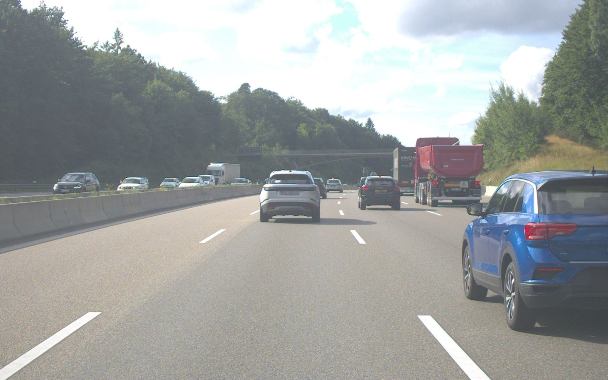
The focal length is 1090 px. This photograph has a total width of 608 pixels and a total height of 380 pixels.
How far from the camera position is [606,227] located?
8727mm

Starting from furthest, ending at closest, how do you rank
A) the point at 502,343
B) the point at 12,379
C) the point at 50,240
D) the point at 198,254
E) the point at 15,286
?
the point at 50,240
the point at 198,254
the point at 15,286
the point at 502,343
the point at 12,379

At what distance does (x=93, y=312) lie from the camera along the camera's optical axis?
39.3 feet

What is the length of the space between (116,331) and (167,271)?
6.48 m

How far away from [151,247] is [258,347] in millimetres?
12833

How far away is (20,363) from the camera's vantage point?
343 inches

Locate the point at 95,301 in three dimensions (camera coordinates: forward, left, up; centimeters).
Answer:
(1294, 247, -137)

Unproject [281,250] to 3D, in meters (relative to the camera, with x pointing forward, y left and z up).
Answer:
(21.41, 0.41, -1.27)

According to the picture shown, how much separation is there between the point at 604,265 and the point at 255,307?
191 inches

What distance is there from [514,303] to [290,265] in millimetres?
6966

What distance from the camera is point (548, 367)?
8673mm

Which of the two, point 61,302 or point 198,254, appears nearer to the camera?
point 61,302

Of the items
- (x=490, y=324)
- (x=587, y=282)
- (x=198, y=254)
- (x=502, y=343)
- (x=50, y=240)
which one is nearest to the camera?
(x=587, y=282)

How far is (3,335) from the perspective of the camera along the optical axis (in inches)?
400

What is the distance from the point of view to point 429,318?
11.4m

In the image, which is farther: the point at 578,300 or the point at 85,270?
the point at 85,270

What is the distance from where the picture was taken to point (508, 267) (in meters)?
11.0

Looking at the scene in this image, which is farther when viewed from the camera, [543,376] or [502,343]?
[502,343]

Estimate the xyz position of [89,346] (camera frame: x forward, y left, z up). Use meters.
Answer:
(9.63, 1.89, -1.42)

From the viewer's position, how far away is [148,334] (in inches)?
407

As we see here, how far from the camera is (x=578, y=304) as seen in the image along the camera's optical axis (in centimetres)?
854

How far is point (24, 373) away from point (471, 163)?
4421cm

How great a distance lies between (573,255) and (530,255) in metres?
1.20
